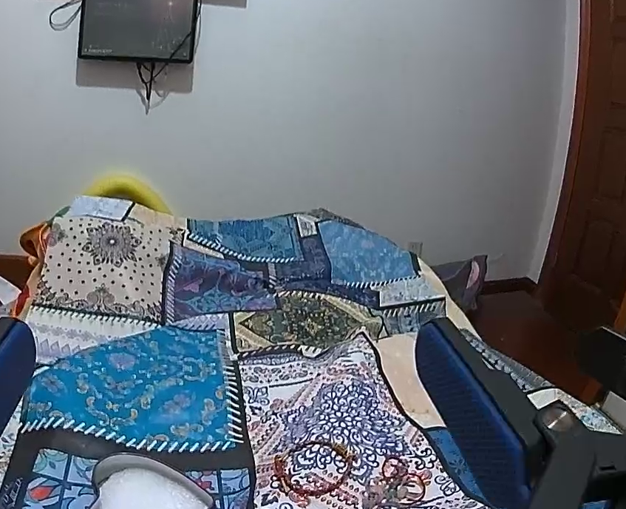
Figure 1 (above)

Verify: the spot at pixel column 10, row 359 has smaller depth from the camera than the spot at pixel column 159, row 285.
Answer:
yes
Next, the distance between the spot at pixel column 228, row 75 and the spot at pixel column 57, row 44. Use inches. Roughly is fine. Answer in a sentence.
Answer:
It's about 25 inches.
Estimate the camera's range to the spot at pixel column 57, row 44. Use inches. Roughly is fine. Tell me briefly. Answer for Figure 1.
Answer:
Around 49 inches.
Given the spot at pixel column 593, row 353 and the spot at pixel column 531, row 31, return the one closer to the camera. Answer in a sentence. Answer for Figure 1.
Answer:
That would be the spot at pixel column 593, row 353.
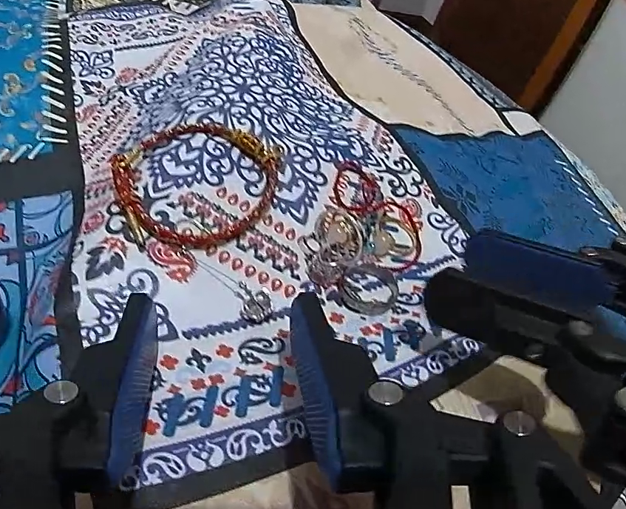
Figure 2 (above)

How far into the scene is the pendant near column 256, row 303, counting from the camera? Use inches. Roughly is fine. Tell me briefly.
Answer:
Approximately 6 inches.
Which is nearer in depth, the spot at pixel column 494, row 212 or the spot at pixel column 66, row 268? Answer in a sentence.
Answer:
The spot at pixel column 66, row 268 is closer to the camera.
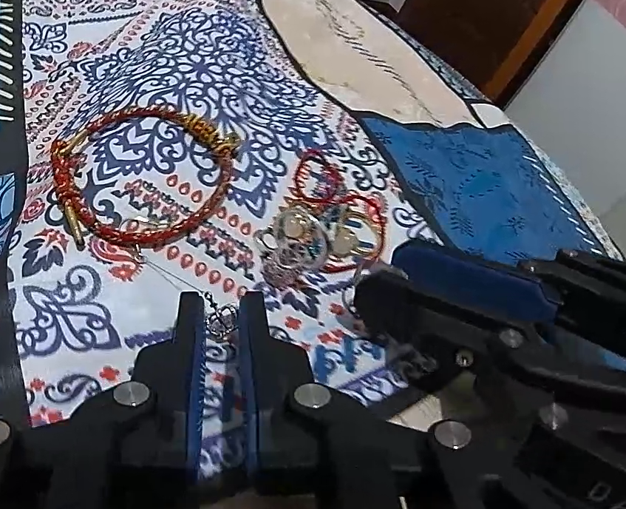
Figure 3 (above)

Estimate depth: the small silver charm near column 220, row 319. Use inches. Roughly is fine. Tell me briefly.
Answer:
Roughly 5 inches.
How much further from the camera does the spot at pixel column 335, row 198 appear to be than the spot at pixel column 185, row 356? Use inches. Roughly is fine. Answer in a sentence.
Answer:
It's 4 inches farther away.
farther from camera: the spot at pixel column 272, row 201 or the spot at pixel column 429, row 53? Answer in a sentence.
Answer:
The spot at pixel column 429, row 53 is farther.
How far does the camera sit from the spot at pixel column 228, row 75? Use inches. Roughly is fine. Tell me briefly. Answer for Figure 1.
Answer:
Roughly 59 inches.
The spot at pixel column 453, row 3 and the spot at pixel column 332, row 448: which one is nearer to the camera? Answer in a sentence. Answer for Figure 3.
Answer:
The spot at pixel column 332, row 448 is in front.
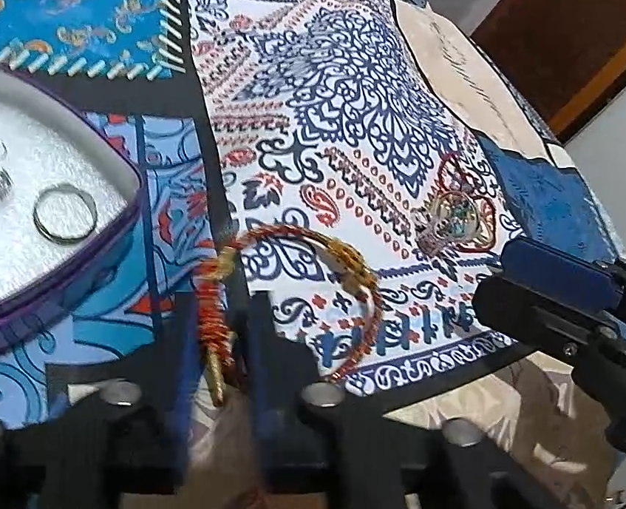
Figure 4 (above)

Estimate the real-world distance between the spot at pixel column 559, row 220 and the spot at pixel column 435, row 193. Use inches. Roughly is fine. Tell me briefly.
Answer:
About 5 inches.
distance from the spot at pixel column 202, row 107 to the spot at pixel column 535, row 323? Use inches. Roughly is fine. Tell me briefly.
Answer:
Around 7 inches, point to point.
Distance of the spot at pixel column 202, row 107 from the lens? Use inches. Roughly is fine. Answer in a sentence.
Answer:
Its depth is about 8 inches.
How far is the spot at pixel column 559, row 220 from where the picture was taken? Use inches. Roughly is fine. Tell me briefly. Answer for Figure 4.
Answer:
Roughly 11 inches.
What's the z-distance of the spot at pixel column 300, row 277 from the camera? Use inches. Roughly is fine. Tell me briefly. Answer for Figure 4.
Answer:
6 inches.
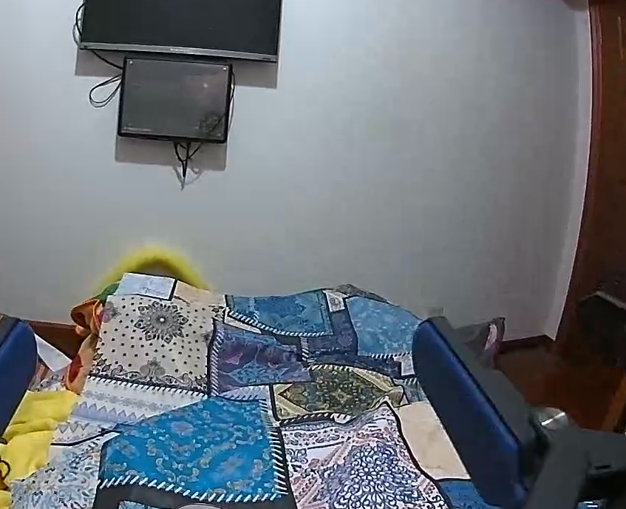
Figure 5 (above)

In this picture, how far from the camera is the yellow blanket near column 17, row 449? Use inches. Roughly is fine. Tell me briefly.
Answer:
About 19 inches.
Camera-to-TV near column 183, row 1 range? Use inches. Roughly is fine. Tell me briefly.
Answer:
55 inches.
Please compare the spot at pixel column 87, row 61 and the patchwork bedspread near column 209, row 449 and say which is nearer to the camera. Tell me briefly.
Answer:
The patchwork bedspread near column 209, row 449, I think.
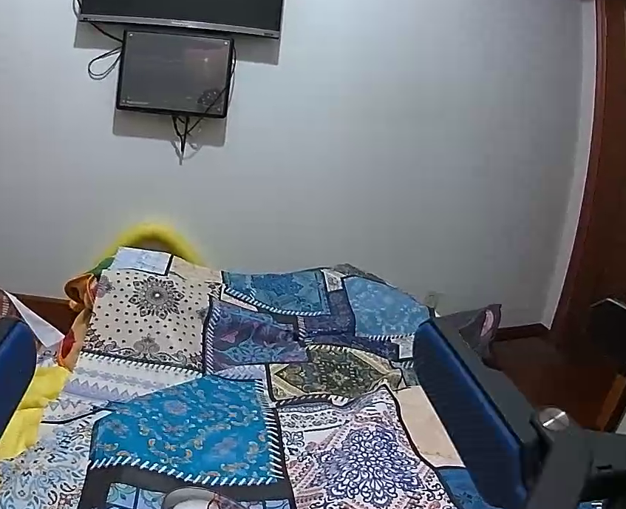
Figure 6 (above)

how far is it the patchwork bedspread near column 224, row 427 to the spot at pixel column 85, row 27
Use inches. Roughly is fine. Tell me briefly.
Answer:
Just about 58 inches.
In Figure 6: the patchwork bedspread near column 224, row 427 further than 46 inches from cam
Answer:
no
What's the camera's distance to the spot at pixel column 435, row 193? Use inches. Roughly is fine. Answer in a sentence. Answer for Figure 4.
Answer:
The camera is 8 inches from the spot at pixel column 435, row 193.
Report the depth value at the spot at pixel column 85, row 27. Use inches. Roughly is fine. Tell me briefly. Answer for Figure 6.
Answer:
Looks like 53 inches.
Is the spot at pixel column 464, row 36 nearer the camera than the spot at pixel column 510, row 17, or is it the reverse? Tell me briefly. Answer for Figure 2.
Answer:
Should be the spot at pixel column 510, row 17.
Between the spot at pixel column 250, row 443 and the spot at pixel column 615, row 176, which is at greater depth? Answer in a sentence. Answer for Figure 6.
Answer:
I'd go with the spot at pixel column 615, row 176.
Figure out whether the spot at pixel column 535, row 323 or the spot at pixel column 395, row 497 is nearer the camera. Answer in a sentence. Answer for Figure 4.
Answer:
The spot at pixel column 395, row 497 is closer to the camera.
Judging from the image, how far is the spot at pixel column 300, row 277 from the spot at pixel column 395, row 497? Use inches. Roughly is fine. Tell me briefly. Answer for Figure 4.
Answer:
Roughly 4 inches in a straight line.
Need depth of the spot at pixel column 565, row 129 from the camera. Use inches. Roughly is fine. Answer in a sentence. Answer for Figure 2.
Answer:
It's 44 inches away.
